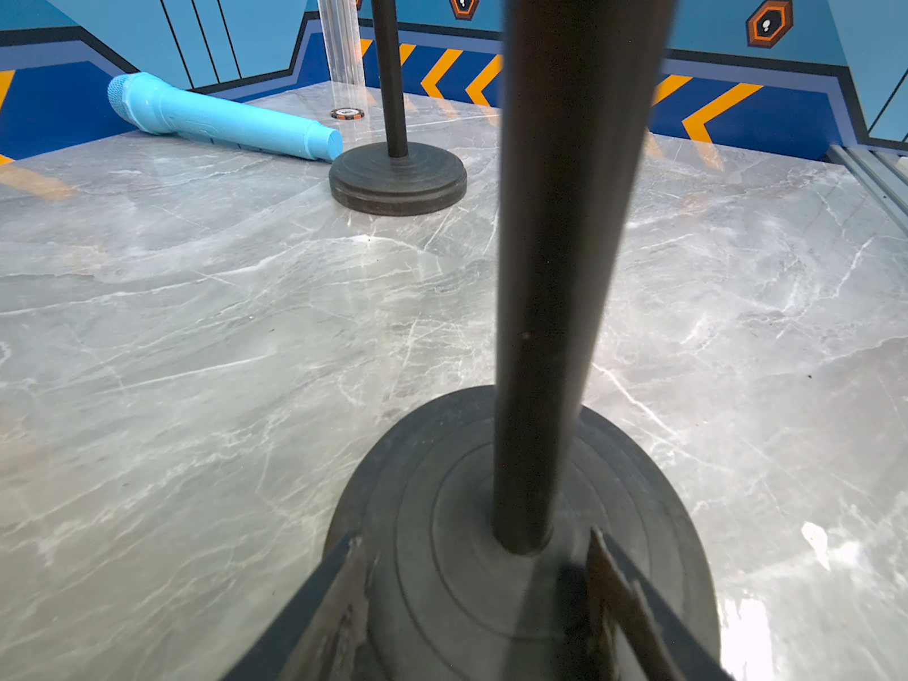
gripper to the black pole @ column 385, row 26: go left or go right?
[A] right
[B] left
[B]
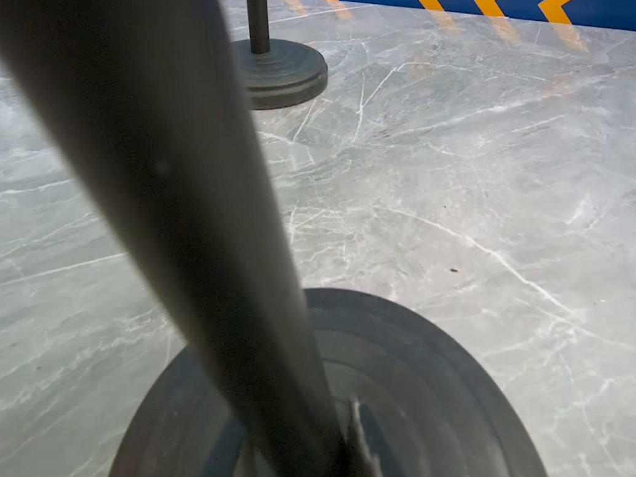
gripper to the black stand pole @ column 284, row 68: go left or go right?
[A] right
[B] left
[B]
